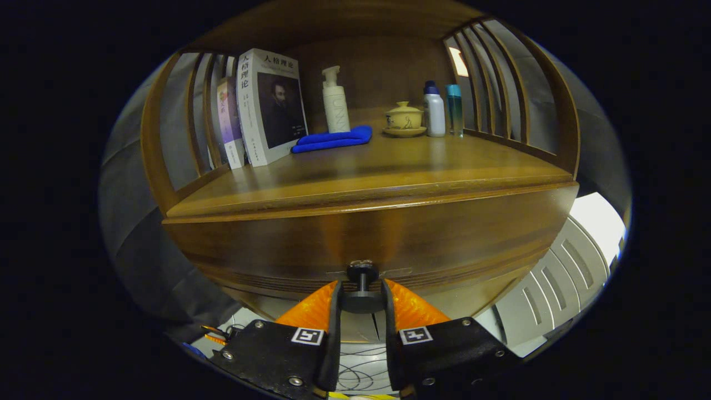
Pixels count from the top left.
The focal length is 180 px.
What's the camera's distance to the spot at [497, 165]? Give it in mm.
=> 131 mm
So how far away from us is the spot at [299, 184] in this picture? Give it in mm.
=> 141 mm
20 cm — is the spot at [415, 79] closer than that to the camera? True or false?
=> false
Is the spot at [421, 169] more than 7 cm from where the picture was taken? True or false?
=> true
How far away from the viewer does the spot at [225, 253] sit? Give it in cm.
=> 13.6 cm
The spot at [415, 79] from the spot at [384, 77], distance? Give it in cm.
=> 7.9 cm
